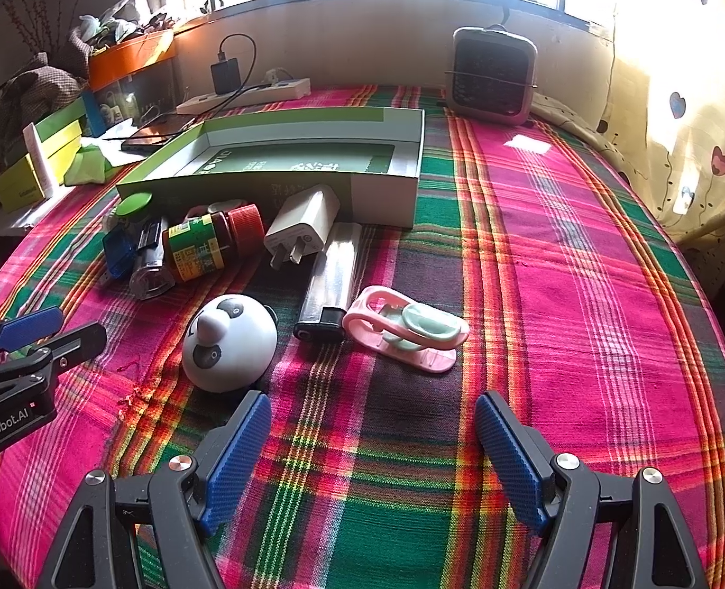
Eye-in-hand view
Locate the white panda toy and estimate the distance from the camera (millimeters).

(229, 341), 120 millimeters

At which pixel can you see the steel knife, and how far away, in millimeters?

No steel knife in this image

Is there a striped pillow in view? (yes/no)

No

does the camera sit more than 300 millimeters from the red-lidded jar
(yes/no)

No

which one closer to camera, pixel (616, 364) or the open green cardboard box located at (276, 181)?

Pixel (616, 364)

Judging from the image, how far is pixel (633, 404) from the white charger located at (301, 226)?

187 millimeters

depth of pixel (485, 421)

100 millimeters

